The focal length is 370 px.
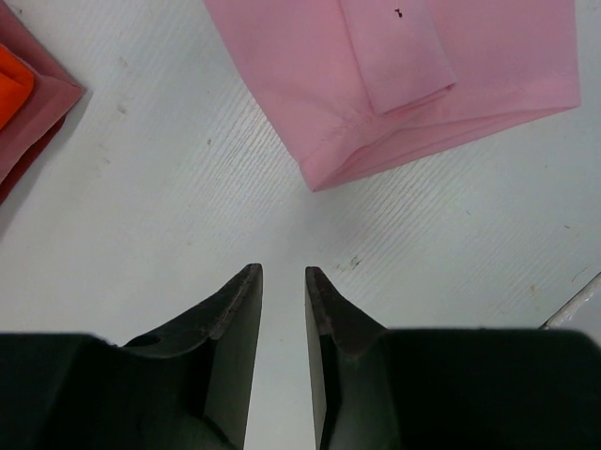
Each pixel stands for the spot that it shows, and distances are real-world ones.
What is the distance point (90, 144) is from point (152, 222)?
0.068 meters

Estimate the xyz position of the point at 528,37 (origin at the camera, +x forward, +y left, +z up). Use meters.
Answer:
(0.212, -0.135, 0.113)

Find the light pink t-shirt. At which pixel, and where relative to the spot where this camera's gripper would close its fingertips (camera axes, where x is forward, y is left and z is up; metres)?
[451,84], offset (0.072, -0.100, 0.106)

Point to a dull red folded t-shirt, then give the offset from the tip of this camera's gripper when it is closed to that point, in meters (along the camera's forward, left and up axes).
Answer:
(47, 98), offset (0.069, 0.144, 0.096)

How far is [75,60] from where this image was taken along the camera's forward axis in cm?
23.8

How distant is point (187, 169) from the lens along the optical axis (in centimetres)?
25.2

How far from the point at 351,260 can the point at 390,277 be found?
30mm

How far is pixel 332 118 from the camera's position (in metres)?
0.234

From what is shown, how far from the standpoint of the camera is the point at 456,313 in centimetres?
26.6

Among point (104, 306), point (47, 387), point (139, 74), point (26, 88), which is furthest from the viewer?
point (104, 306)

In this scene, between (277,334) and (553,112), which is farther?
(277,334)

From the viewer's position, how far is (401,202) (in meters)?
0.246

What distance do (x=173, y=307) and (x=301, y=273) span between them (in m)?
0.104

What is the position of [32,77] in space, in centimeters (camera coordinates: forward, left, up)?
(20.5, 15.0, 8.7)

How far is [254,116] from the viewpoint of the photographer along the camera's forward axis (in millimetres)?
238

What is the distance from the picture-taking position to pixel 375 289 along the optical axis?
0.266 meters

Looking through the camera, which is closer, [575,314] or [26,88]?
[26,88]

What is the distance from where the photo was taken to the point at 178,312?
0.284 m

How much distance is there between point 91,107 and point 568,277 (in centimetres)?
34.7

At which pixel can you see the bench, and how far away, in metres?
(141,216), 0.264 metres
